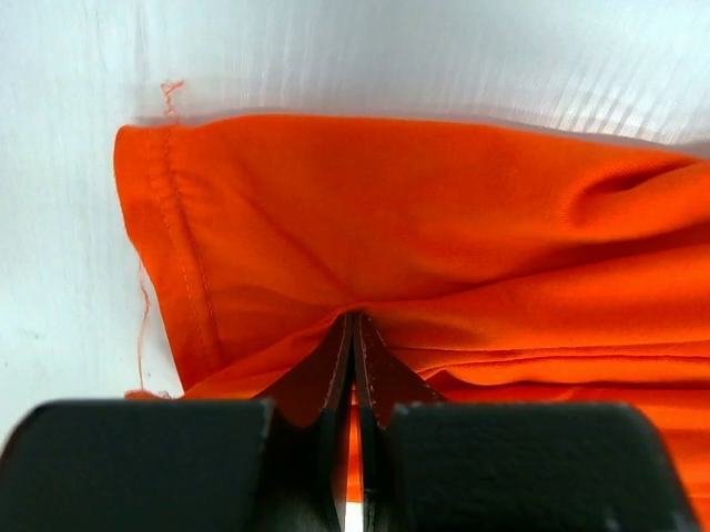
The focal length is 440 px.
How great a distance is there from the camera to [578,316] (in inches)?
4.88

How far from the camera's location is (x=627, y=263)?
0.391ft

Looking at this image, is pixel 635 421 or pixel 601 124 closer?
pixel 635 421

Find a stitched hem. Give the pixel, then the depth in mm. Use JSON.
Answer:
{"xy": [178, 244], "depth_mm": 145}

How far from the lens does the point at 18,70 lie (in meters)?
0.133

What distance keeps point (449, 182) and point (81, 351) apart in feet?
0.552

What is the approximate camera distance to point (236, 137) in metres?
0.127

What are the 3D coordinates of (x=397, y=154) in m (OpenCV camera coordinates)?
(0.014, -0.033, 0.120)

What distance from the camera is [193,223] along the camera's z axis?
0.142 metres

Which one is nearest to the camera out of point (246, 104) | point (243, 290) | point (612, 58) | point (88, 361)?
point (612, 58)

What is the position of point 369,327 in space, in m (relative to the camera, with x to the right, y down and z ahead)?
(0.006, 0.016, 0.129)

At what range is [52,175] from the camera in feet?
0.487

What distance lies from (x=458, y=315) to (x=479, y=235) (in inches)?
0.98

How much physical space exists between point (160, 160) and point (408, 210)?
0.253 feet

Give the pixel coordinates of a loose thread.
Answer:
(143, 321)

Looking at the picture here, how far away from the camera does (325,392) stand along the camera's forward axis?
8.1cm

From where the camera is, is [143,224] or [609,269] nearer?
[609,269]

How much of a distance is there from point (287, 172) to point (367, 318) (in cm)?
5.1

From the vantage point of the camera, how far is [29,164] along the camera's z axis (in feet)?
0.486
